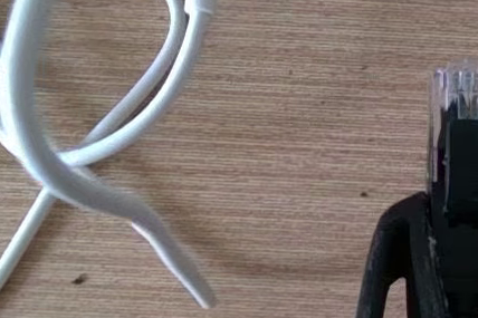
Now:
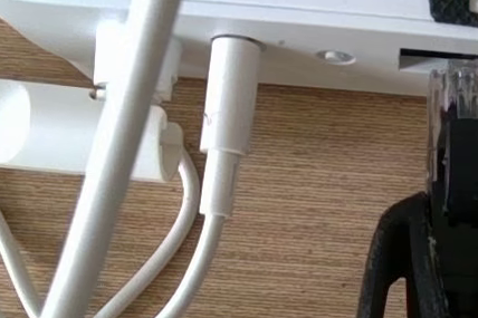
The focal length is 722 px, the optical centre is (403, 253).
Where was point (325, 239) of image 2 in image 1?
[305, 60]
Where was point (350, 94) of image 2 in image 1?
out of view
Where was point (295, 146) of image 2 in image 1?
out of view
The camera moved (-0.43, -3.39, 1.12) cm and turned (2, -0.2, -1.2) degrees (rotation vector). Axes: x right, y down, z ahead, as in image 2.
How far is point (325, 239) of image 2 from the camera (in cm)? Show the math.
Same point in image 1: (305, 60)
Lens distortion: small
With the camera's turn undone = (305, 60) rotated by (-2, 0.2, 1.2) degrees = (312, 85)
Shift in y = 85 − 239 = -154 px
Pixels from centre = 85 − 253 = -168 px
Depth = (focal length × move down − pixels from centre × move ahead) ÷ shift = (722 × (-3.39) − (-168) × 1.12) ÷ (-154) = (-2447.58 − (-188.16)) ÷ (-154) = -2259.42 ÷ (-154) = 14.7 cm
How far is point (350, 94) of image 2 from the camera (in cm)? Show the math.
Same point in image 1: out of view, so can't triangulate
Depth ≈ 14.8 cm
